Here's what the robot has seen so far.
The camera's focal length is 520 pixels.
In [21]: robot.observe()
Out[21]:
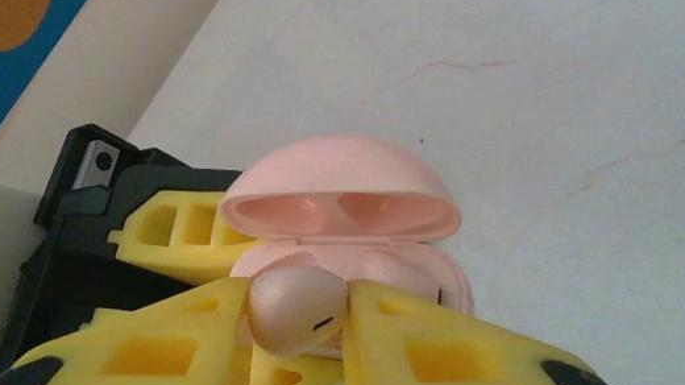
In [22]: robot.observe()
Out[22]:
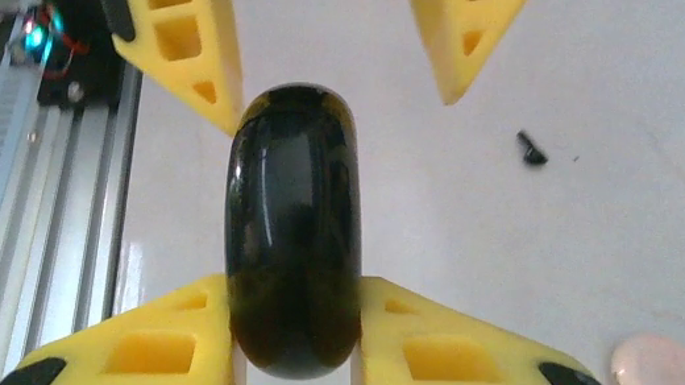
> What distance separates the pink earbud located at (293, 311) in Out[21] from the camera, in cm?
7.9
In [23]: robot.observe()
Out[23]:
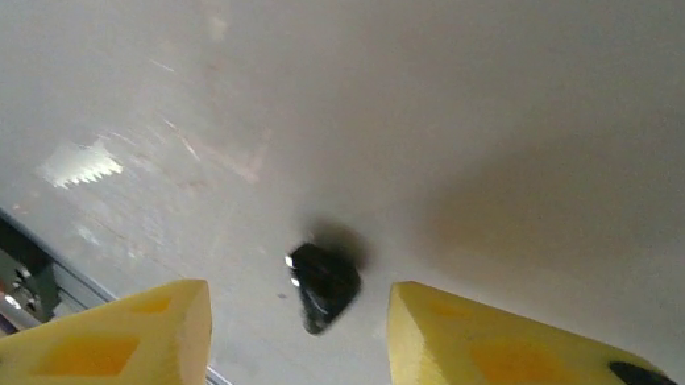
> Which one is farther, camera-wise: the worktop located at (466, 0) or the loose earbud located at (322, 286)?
loose earbud
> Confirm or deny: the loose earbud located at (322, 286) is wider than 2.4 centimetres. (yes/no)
no
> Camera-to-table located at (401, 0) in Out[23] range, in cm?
6.9
